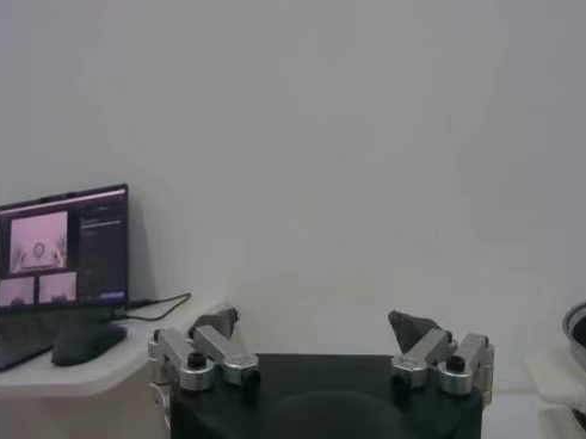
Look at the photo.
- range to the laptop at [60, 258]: 0.829 meters
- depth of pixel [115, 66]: 0.852 meters
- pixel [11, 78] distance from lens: 0.929 meters
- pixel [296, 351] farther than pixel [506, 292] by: 0.102 meters
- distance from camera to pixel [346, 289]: 0.714 meters
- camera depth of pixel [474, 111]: 0.652 meters
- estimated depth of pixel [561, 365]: 0.329 meters
